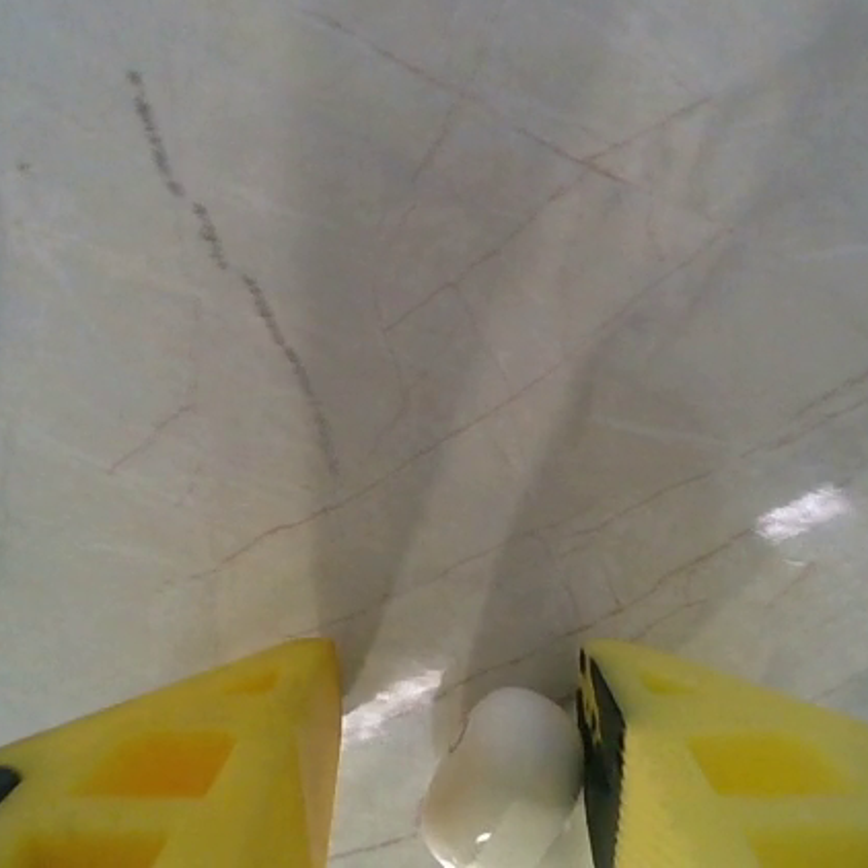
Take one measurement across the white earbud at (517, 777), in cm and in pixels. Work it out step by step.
Actual size: about 1.6 cm
Endpoints: (432, 777), (581, 777)
Size in pixels = 581 - 432 = 149 px
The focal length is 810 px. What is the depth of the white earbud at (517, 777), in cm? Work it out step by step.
Distance from the camera = focal length * actual size / size in pixels = 810 * 1.6 / 149 = 8.7 cm
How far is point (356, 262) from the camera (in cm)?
8.3
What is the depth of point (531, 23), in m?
0.077
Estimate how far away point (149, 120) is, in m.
0.080
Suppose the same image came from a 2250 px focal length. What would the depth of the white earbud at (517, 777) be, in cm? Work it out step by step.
Distance from the camera = focal length * actual size / size in pixels = 2250 * 1.6 / 149 = 24.2 cm
